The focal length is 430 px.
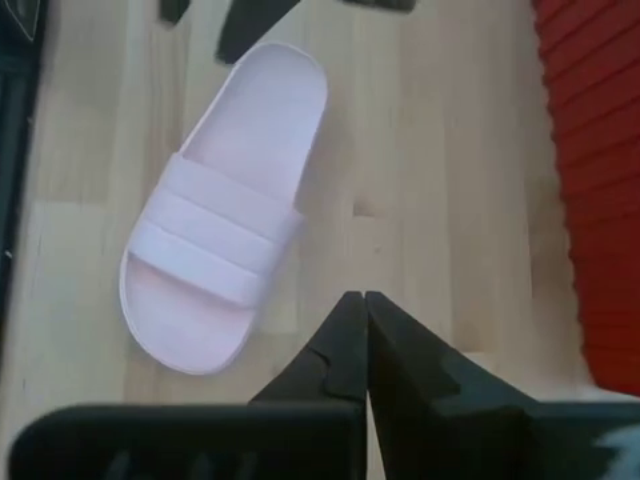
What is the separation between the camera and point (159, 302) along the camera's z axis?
29.8cm

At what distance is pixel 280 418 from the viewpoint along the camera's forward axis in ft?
0.12

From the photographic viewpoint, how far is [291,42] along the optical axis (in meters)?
0.38

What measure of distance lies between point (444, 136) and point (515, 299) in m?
0.17

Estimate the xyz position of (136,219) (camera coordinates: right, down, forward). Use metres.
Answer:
(-0.133, -0.015, 0.320)

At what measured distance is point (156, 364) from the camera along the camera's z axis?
1.019 feet

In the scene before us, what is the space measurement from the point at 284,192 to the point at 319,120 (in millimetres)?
64

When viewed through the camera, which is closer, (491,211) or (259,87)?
(259,87)

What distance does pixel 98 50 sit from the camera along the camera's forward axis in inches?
12.90

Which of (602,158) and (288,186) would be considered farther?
(602,158)

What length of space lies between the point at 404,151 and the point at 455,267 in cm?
11.6

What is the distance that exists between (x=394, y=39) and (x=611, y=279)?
30.4 centimetres

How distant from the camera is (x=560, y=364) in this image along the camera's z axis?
414 millimetres

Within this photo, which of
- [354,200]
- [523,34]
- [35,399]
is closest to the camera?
[35,399]

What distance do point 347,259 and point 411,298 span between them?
67 mm

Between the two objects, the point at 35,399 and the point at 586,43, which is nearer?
the point at 35,399

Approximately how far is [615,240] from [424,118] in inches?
8.22

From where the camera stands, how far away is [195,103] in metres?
0.34

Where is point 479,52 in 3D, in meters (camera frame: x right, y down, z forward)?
(0.163, -0.191, 0.436)

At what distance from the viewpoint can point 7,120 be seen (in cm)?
30.0

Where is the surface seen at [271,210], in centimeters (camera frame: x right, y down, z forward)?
(-3.2, -2.0, 28.8)

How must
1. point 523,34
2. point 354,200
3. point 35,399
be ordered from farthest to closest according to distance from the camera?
point 523,34, point 354,200, point 35,399

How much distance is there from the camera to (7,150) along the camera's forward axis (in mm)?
298
